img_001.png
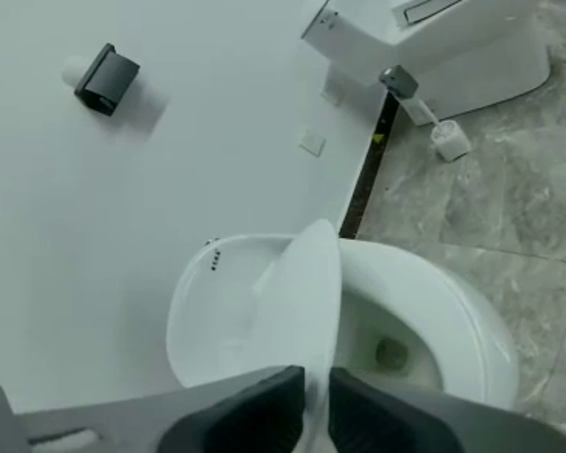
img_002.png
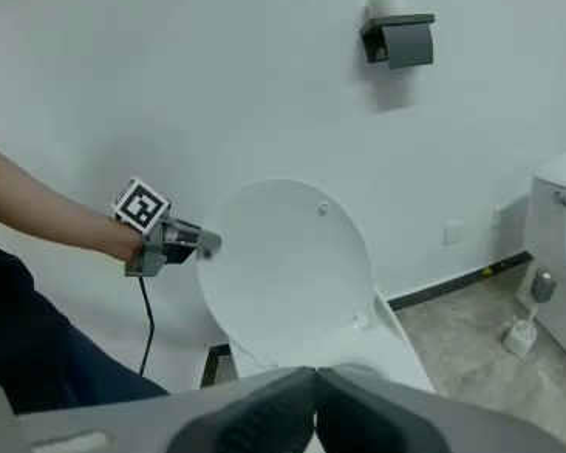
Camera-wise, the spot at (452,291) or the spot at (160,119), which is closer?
Going with the spot at (160,119).
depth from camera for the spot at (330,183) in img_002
It's about 29.4 inches away.
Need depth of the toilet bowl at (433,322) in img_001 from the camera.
Somewhere near 7.3 inches.
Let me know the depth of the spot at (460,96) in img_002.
It's about 23.3 inches away.
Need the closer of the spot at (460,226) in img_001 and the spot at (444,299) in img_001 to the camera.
the spot at (444,299) in img_001
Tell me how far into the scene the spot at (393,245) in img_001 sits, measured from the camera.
About 31.4 inches.
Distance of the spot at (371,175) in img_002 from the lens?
Looks like 28.7 inches.
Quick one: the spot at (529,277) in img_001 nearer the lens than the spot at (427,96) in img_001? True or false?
True.
